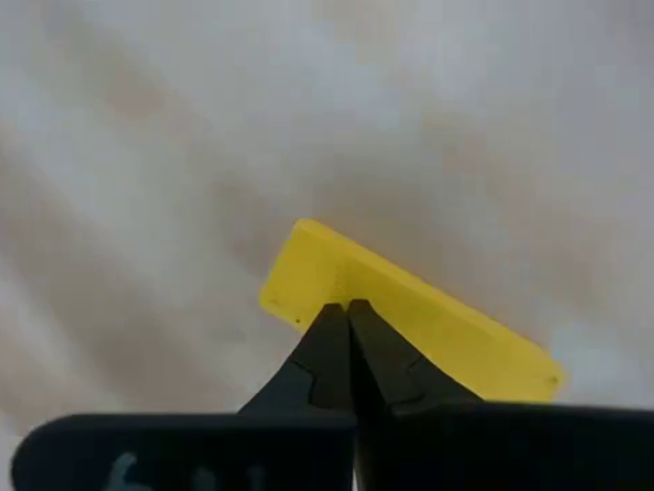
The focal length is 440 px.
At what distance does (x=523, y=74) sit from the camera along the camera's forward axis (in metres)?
0.105

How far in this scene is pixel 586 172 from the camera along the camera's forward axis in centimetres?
10.8

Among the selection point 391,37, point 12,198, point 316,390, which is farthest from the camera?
point 12,198

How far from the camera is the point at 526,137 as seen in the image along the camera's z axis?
10.8 centimetres

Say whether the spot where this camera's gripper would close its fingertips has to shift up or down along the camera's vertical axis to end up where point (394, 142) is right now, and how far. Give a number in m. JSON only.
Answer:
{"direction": "up", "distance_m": 0.045}

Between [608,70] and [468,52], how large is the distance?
3.1cm

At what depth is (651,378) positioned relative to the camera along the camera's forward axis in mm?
117

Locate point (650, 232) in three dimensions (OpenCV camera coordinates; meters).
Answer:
(0.076, -0.003, 0.109)

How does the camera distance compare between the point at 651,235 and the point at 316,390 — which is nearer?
the point at 316,390

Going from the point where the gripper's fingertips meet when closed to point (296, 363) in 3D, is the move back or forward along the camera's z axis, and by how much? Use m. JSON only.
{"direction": "back", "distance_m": 0.036}

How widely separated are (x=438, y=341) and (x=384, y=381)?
0.169 ft

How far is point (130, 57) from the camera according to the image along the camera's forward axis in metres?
0.115

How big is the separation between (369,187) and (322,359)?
0.175 feet

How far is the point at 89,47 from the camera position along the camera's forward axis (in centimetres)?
11.5

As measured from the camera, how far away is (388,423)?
0.065 metres

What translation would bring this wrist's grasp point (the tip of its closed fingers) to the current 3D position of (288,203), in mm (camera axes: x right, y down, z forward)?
(-13, -30, 9)

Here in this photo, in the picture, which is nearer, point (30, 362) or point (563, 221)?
point (563, 221)

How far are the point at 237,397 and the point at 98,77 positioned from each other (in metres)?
0.100

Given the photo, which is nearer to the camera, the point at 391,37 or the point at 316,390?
the point at 316,390

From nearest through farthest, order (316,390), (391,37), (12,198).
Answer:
(316,390) < (391,37) < (12,198)

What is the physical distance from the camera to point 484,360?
0.381 feet

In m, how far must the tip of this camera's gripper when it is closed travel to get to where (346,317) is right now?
0.012

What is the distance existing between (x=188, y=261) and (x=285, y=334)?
3.5 cm

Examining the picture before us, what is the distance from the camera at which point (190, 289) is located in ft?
0.416

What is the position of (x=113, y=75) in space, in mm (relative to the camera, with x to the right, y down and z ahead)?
(-58, -46, 116)

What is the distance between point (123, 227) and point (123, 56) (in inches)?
1.84

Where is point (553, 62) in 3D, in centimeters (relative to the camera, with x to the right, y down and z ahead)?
(5.1, -4.2, 10.4)
